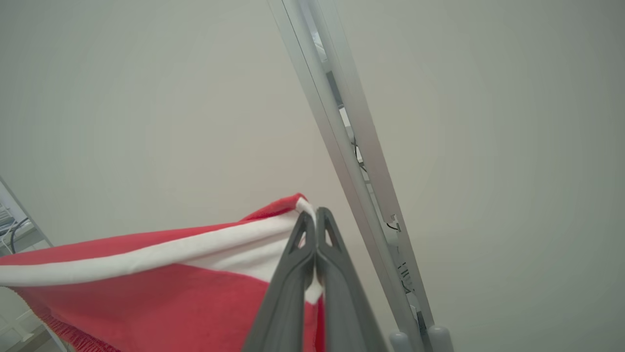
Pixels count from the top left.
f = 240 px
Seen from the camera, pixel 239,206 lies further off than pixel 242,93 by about 8 centimetres.
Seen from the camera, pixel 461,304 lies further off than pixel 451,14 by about 14 centimetres.
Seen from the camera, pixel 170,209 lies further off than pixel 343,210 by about 10 centimetres.
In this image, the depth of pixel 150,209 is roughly 53 centimetres.
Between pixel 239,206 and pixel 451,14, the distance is 44 centimetres.
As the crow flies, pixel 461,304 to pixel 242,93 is 53 centimetres.
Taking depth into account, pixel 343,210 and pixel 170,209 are 37 centimetres apart.
